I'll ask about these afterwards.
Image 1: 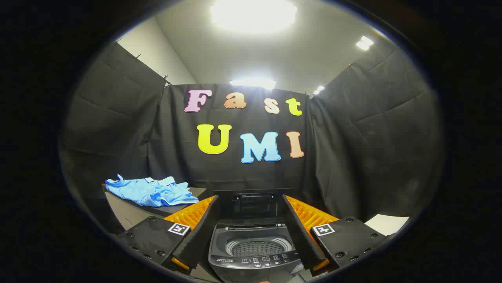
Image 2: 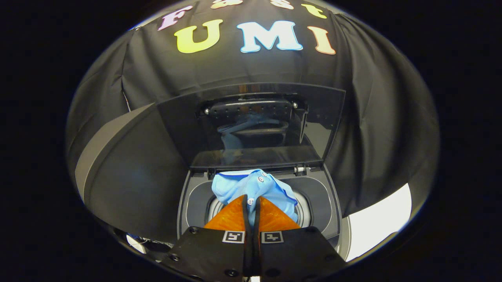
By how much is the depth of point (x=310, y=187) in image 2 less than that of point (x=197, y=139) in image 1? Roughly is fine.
87 centimetres

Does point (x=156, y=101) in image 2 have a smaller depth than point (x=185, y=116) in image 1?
yes

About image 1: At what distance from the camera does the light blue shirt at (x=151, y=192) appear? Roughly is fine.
25 centimetres

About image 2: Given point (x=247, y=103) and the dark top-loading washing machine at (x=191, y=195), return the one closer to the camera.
point (x=247, y=103)

